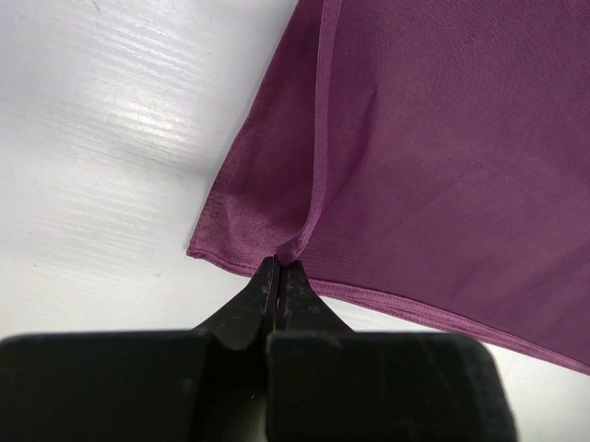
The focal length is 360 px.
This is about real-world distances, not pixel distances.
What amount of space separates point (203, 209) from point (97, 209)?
0.051m

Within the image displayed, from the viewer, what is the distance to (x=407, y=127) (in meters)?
0.172

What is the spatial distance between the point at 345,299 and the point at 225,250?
81 millimetres

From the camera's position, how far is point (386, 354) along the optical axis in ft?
0.109

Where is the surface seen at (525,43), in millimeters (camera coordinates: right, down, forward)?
(102, -82, 159)

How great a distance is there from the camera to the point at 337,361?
3.3 cm

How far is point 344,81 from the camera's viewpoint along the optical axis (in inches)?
6.24

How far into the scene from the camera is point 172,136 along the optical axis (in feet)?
0.533

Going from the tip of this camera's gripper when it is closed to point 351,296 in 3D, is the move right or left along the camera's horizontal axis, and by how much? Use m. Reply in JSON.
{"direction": "right", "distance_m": 0.039}

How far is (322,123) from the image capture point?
16.5 cm

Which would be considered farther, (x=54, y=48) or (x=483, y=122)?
(x=483, y=122)

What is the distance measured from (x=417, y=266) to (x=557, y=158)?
9.4cm

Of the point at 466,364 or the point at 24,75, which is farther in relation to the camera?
the point at 24,75

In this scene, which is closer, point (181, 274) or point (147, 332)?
point (147, 332)

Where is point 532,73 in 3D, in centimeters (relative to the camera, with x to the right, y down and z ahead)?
(11.0, -7.2, 16.7)

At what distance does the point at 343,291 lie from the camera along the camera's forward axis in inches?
8.65

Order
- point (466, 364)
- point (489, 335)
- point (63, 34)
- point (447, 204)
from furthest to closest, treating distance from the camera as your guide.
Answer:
point (489, 335)
point (447, 204)
point (63, 34)
point (466, 364)

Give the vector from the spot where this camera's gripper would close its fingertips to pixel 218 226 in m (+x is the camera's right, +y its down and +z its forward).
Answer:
(-0.035, -0.016, 0.036)

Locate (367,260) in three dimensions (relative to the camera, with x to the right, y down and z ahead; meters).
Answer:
(0.041, 0.020, 0.210)

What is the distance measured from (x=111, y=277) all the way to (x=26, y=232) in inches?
1.76

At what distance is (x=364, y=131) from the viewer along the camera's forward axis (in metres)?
0.171

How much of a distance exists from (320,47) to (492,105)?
0.089 metres

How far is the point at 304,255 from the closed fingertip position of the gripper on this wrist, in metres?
0.054

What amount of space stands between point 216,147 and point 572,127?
0.181 m

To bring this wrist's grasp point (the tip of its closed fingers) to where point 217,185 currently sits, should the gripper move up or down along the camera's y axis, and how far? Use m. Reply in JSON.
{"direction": "up", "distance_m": 0.036}

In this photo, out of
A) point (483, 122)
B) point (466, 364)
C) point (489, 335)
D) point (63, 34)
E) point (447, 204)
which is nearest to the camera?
point (466, 364)

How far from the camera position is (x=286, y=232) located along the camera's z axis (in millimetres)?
190
